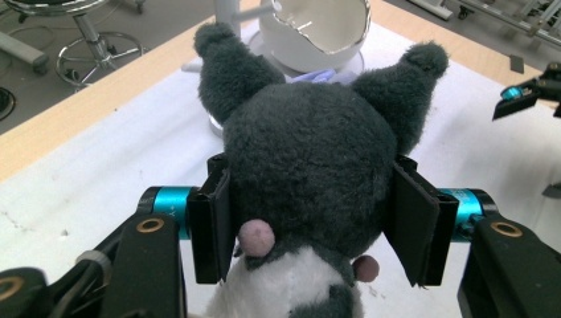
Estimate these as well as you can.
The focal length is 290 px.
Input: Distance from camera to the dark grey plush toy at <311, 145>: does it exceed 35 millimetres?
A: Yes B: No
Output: A
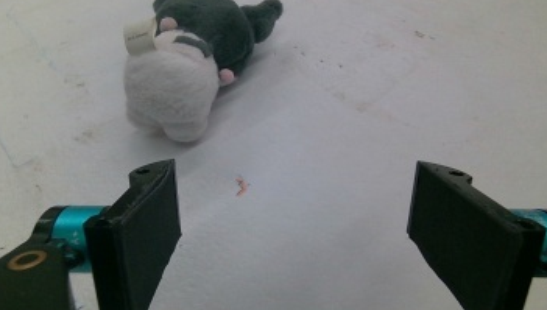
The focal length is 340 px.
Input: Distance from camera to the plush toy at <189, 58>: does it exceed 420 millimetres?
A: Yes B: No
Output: B
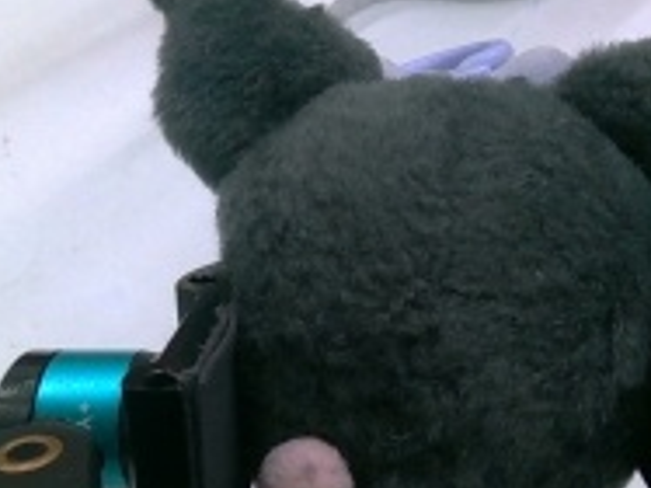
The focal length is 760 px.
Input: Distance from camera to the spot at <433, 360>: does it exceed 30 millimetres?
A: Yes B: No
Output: A
